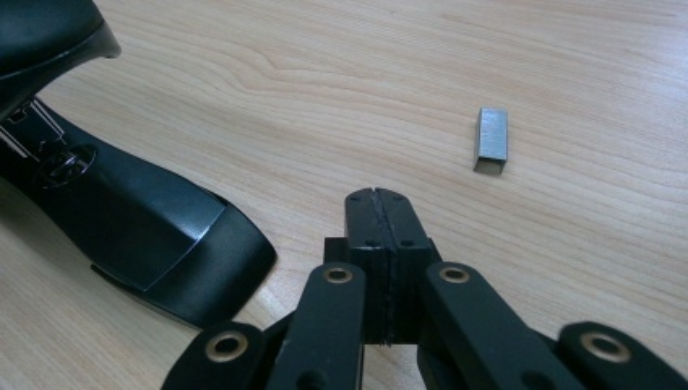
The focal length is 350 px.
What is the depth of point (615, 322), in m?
0.119
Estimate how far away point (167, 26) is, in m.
0.271
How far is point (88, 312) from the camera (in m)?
0.134
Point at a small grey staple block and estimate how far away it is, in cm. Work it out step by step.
Position in the image: (490, 129)
Endpoints: (475, 140), (506, 142)
Span in pixels = sqrt((506 - 475)^2 + (142 - 140)^2) = 31 px
Real span: about 1.4 cm
Distance = focal length * real span / span in pixels = 350 * 1.4 / 31 = 15.8 cm
